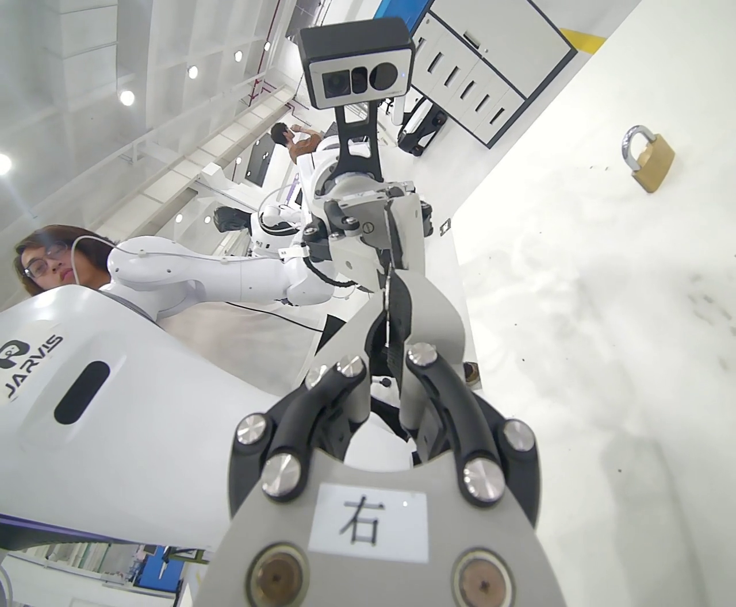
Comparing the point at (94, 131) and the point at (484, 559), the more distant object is the point at (94, 131).
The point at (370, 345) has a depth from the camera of 0.1 metres.
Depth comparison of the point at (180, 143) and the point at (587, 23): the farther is the point at (180, 143).
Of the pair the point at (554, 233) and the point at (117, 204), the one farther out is the point at (117, 204).
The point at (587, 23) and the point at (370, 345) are 2.6 metres apart.
